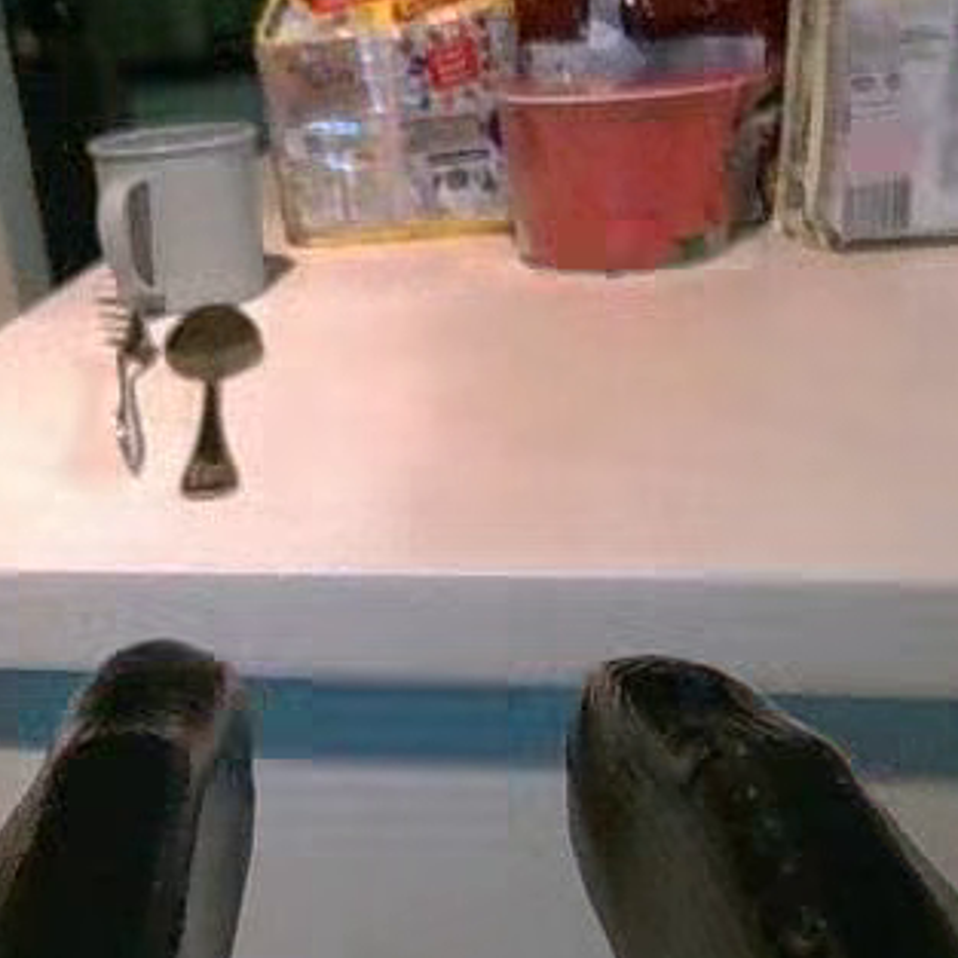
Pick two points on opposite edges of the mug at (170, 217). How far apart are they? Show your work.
Physical span ≈ 7.6 cm
Edges: (98, 223), (257, 212)
Apparent span = √((257 - 98)² + (223 - 212)²) = 159 px
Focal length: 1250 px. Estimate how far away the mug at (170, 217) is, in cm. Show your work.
Depth = focal length × physical span / apparent span = 1250 × 7.6 / 159 = 59.7 cm
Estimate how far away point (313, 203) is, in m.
0.708
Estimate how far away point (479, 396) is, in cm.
45.8
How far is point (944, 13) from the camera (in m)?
0.525
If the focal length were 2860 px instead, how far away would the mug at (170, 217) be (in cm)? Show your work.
Depth = focal length × physical span / apparent span = 2860 × 7.6 / 159 = 136.7 cm
